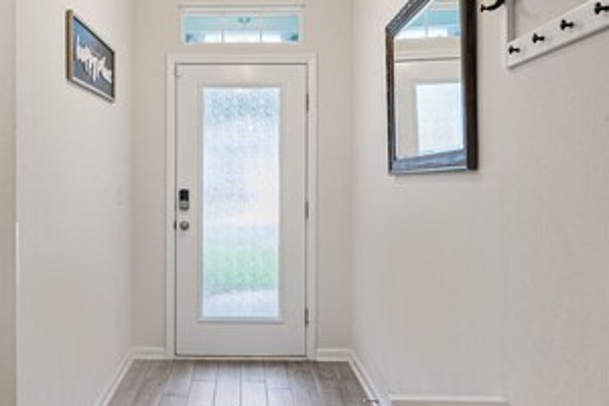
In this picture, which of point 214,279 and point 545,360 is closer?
point 545,360

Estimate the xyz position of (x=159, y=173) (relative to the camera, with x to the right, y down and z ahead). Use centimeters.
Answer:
(-94, -19, 408)

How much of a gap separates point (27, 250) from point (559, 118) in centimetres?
163

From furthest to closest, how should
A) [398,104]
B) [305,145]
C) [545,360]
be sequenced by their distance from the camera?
[305,145] → [398,104] → [545,360]

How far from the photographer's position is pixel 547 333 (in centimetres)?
151

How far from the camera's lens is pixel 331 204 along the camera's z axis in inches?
164

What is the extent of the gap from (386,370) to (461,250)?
1.24 metres

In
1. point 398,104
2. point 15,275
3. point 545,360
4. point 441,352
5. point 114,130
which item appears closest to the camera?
point 545,360

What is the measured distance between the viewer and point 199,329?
415 centimetres

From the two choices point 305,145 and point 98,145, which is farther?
point 305,145

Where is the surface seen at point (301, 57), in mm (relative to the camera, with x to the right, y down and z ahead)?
(-32, -923, 4114)

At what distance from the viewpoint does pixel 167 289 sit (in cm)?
411

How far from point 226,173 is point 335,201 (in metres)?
0.72

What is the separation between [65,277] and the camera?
8.38 feet

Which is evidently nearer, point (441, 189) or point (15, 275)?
point (15, 275)

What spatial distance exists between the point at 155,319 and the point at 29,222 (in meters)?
2.15

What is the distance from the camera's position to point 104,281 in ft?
10.8

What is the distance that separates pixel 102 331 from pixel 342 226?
165 centimetres

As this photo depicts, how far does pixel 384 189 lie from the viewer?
10.5 feet

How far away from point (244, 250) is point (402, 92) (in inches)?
70.7

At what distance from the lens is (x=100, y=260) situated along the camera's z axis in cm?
320

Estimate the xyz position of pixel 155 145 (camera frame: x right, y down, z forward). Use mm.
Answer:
(-966, -373, 4067)

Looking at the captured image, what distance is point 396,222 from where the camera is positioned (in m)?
2.97
